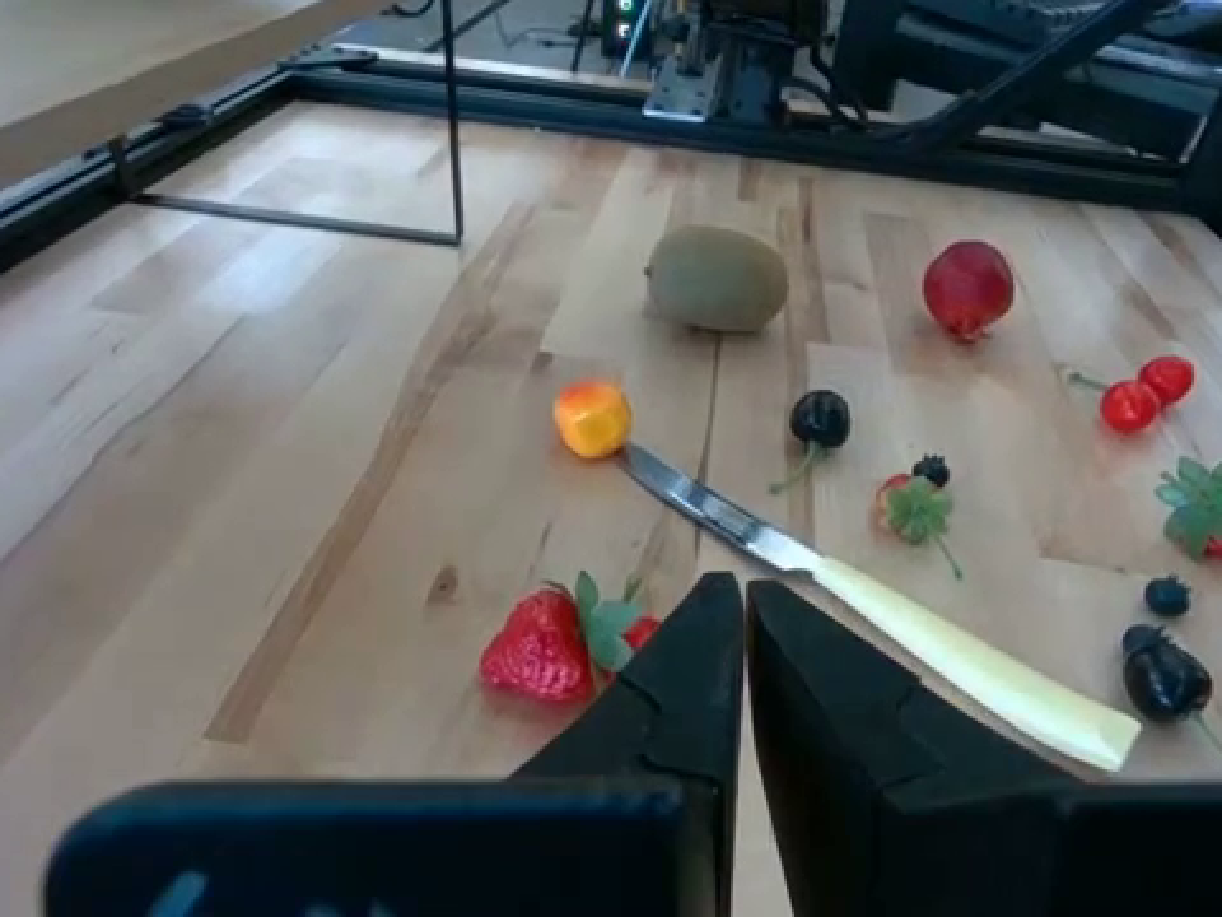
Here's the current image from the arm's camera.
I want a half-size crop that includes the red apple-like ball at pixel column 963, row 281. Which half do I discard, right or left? left
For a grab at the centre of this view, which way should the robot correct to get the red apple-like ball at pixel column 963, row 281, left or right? right
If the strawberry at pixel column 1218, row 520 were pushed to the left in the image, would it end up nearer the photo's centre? yes
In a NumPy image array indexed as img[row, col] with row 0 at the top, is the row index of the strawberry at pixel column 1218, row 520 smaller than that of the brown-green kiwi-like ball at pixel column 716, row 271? no
